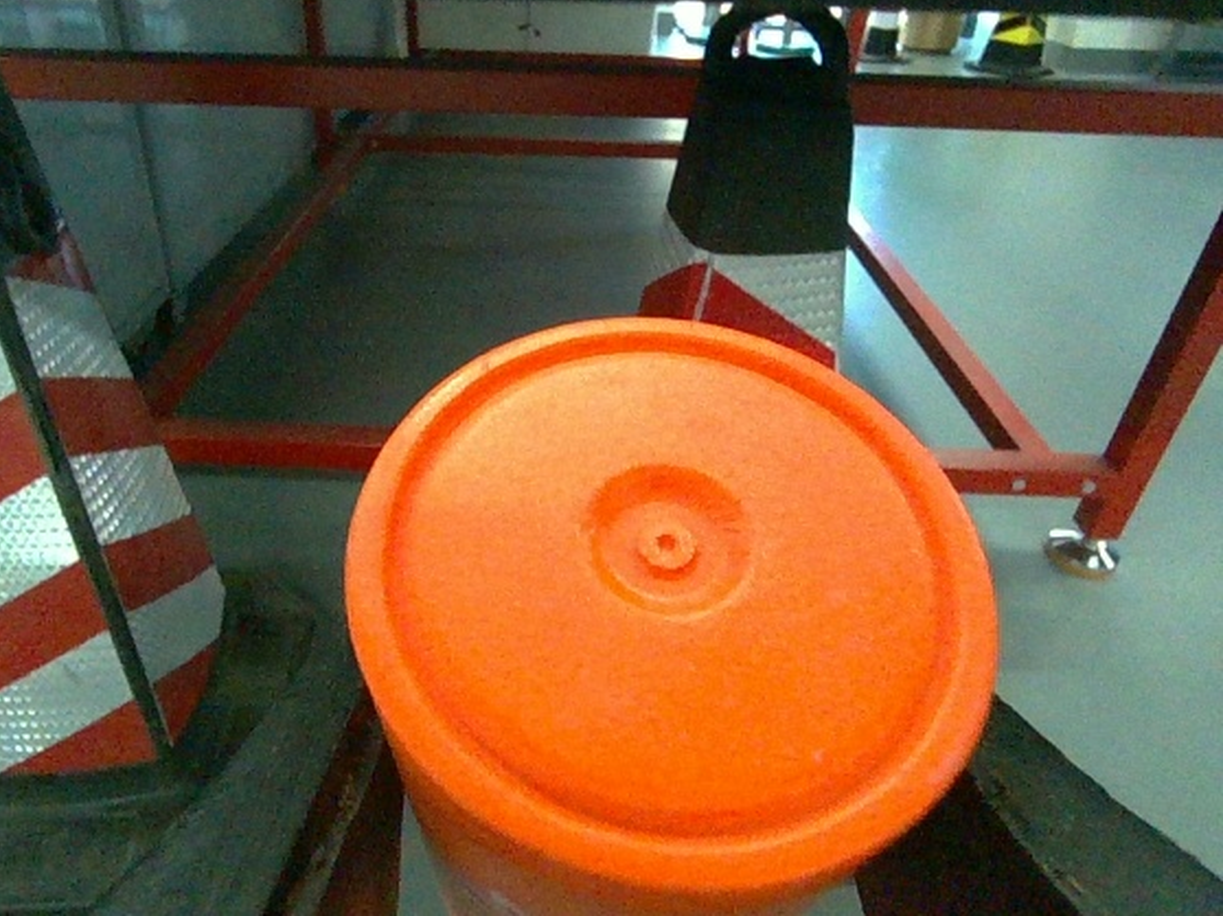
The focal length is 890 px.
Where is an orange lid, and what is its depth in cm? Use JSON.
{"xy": [669, 599], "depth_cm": 6.5}
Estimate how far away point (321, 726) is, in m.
0.071
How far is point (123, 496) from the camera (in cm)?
66.4
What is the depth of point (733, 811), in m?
0.059
